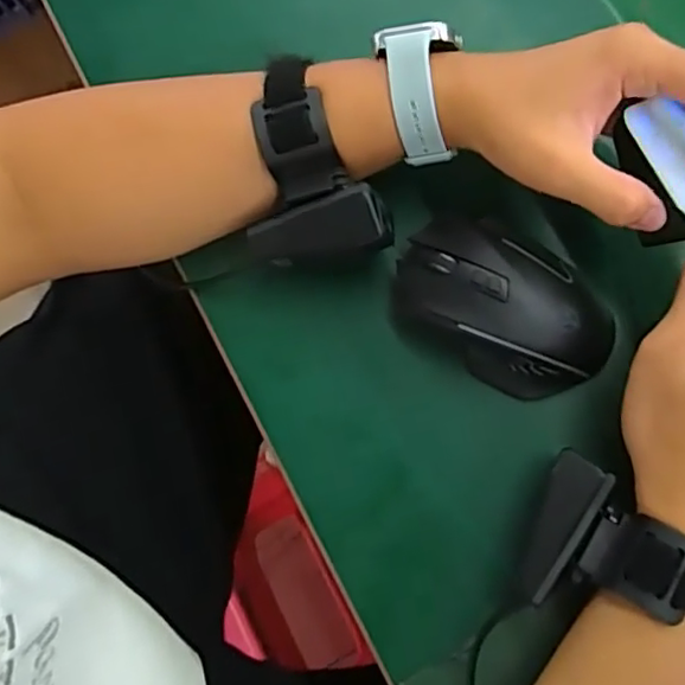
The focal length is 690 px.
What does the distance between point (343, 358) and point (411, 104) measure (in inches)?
5.44

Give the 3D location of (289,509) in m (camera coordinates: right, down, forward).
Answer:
(-0.057, 0.199, 0.866)

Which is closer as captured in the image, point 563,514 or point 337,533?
point 563,514

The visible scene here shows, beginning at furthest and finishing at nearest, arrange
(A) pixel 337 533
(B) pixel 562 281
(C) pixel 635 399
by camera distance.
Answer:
(A) pixel 337 533 → (B) pixel 562 281 → (C) pixel 635 399

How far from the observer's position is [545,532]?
0.318 meters

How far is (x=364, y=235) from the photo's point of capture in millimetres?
339

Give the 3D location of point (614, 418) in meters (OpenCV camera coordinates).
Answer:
(0.139, 0.039, 0.339)

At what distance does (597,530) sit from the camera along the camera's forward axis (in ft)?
1.009

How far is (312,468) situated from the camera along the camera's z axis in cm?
37.9

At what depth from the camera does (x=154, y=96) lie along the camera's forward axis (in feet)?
1.164

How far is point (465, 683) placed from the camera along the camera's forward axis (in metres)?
0.336

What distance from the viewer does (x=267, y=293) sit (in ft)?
1.282

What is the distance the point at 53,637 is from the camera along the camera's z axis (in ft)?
1.173

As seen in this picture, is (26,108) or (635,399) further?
(26,108)

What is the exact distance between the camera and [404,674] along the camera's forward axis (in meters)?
0.349

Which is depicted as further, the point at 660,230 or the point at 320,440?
the point at 320,440

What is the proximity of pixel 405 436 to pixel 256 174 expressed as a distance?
15.5cm

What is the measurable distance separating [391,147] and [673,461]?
199 millimetres

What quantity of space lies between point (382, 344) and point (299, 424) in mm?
62

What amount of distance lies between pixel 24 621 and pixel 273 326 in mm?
174

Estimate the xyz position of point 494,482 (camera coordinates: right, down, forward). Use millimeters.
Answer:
(80, 72, 355)

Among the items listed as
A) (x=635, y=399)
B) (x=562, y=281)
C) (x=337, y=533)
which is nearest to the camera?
(x=635, y=399)

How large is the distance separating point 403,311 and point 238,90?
0.136m
